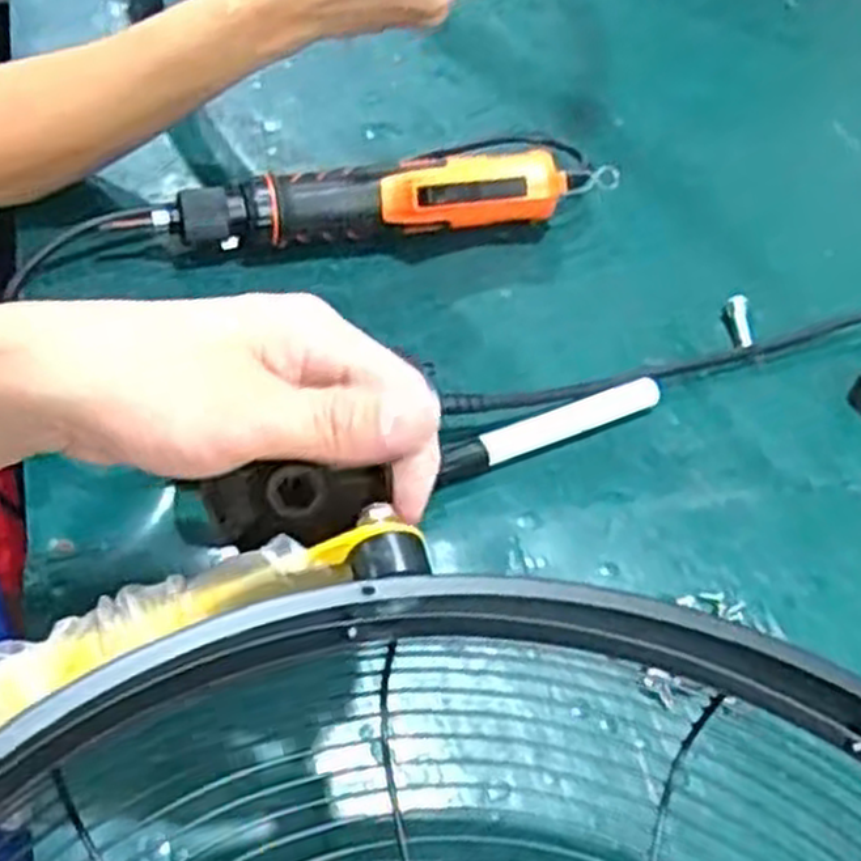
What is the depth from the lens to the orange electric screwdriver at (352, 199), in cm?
61.1
